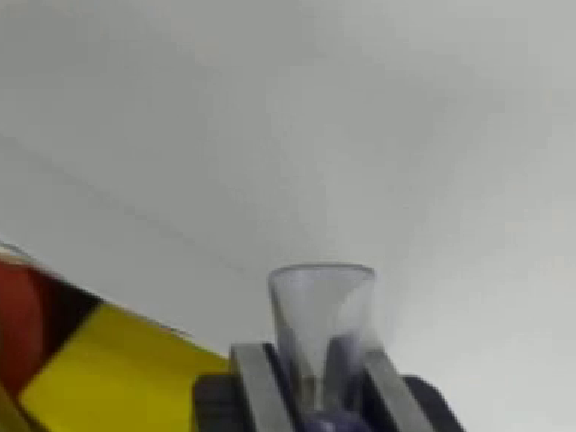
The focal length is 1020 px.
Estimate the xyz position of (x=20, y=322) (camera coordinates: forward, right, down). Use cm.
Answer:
(24.8, -6.7, 2.7)

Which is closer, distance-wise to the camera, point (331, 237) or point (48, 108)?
point (48, 108)

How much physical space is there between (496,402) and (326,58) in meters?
0.13

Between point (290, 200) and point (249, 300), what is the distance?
41mm

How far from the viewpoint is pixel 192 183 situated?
0.32 m

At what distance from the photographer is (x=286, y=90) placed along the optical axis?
311 millimetres

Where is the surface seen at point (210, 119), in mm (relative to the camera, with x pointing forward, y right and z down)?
(311, -24, -29)

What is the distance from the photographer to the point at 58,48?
0.30 meters

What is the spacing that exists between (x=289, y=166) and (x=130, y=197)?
0.163 ft

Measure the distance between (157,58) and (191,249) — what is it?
5.8 cm

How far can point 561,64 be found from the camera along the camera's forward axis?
0.32 m

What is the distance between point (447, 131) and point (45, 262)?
0.15 m

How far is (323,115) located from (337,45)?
21 millimetres

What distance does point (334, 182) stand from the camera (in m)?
0.32

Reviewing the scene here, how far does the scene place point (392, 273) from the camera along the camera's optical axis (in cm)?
33.4

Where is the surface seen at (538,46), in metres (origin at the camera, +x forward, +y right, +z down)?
(0.317, 0.070, -0.048)

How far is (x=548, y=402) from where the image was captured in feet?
1.16

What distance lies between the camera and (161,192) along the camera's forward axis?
0.32 meters

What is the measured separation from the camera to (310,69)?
1.018ft
